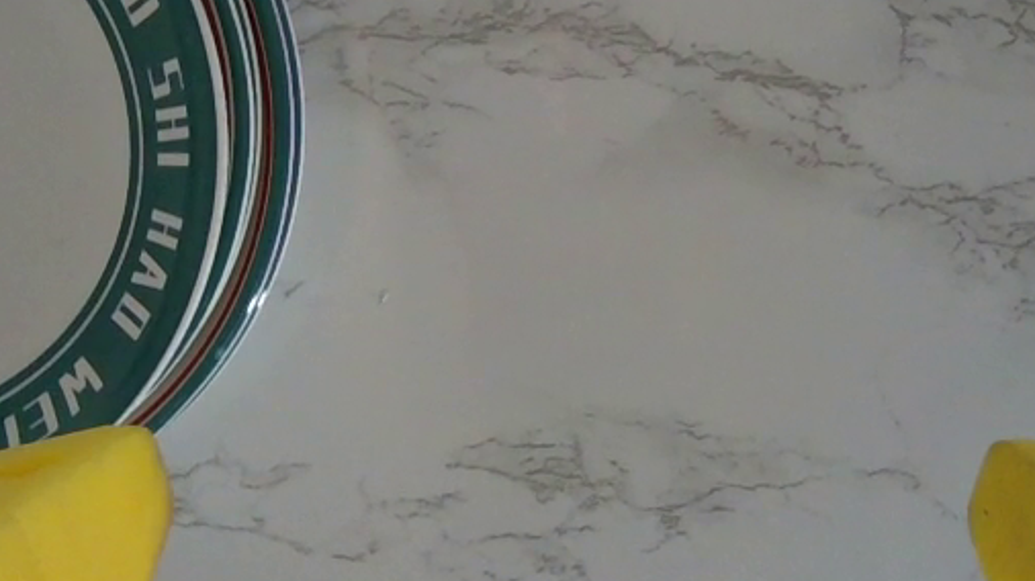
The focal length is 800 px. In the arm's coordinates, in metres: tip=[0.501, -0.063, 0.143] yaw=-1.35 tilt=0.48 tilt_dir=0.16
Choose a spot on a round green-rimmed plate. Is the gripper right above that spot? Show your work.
Round green-rimmed plate: at (37, 109)
Spot straight below the gripper: (561, 317)
Error right in the image ≈ -0.130 m
Error up in the image ≈ 0.055 m
Image right, in the arm's axes = (cos(yaw), sin(yaw)) = (cos(-1.35), sin(-1.35)) = (0.219, -0.976)
Image up, in the arm's axes = (-sin(yaw), cos(yaw)) = (0.976, 0.219)
Move = error right × image right + error up × image up = -0.130 × (0.219, -0.976) + 0.055 × (0.976, 0.219) = (0.025, 0.139) m
New position = tip + move = (0.501, -0.063) + (0.025, 0.139) = (0.526, 0.076) m
Distance to move = √(0.025² + 0.139²) = 0.141 m
Lined up (within 0.02 m)? 0.141 ≥ 0.02, so no
